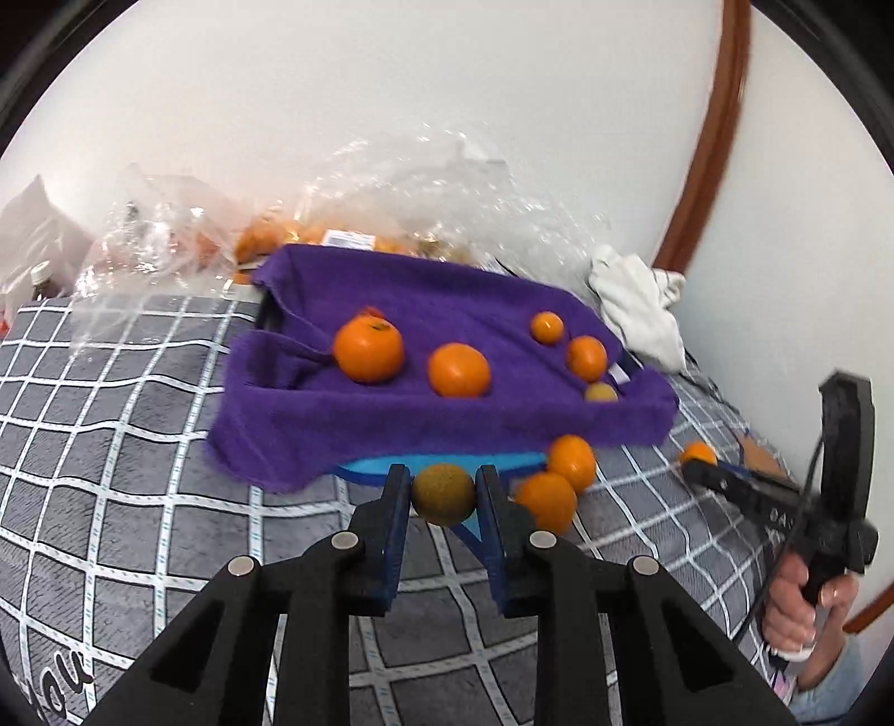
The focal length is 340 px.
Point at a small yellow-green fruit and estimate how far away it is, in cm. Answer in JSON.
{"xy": [442, 492], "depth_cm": 10.8}
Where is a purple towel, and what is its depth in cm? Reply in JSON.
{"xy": [293, 419], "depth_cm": 14.0}
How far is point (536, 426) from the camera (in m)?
0.197
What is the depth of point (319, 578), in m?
0.062
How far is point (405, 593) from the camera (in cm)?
12.1
